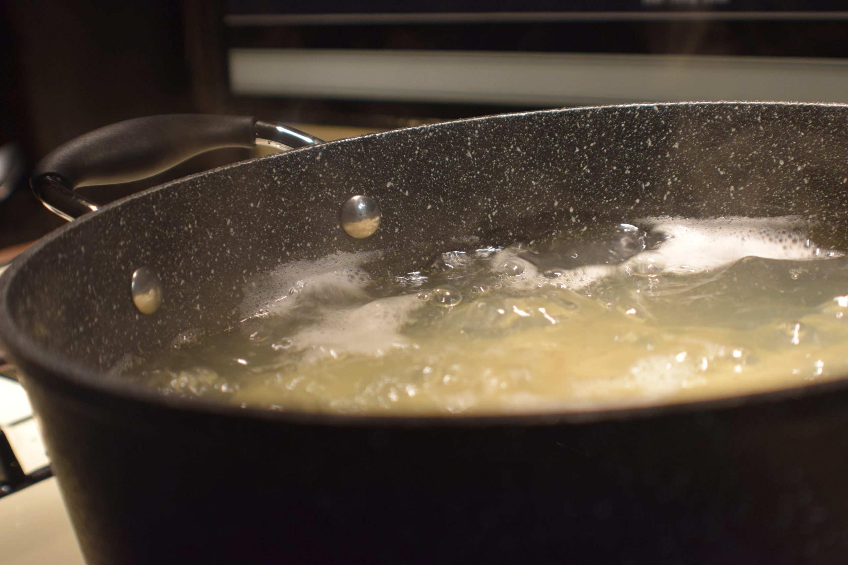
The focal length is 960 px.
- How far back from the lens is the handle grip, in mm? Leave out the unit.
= 349
